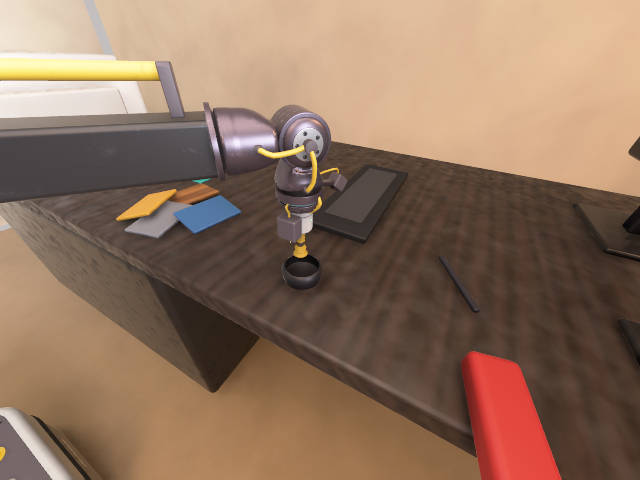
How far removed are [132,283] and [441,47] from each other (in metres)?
1.422

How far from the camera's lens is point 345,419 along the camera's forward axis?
92.3 cm

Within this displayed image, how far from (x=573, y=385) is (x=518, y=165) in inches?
44.33

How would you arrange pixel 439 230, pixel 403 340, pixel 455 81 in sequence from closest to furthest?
1. pixel 403 340
2. pixel 439 230
3. pixel 455 81

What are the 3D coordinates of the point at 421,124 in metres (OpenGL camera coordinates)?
(0.508, 0.578, -1.219)

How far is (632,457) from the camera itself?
26.4cm

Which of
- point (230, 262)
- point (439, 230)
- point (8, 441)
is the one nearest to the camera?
point (230, 262)

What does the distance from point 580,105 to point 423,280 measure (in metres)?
1.109

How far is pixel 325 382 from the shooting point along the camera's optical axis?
102.5 centimetres

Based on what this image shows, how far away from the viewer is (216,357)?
2.714ft

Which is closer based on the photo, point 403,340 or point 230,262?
point 403,340

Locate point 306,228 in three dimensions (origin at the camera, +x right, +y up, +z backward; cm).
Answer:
(-2.1, 1.8, -37.6)

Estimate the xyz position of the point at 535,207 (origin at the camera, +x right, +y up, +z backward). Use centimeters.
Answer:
(63.9, 9.6, -72.2)

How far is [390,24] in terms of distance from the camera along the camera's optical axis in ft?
3.532

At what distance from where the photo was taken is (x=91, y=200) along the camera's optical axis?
660 millimetres

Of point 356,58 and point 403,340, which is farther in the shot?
point 356,58

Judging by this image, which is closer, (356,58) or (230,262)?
(230,262)

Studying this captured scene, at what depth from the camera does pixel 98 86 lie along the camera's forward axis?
0.864 meters

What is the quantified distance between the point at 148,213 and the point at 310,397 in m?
0.884

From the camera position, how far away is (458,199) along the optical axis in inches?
29.36

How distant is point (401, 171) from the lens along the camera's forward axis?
866 millimetres

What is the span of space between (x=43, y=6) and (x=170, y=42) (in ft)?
3.028

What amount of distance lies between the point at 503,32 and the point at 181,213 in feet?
4.317
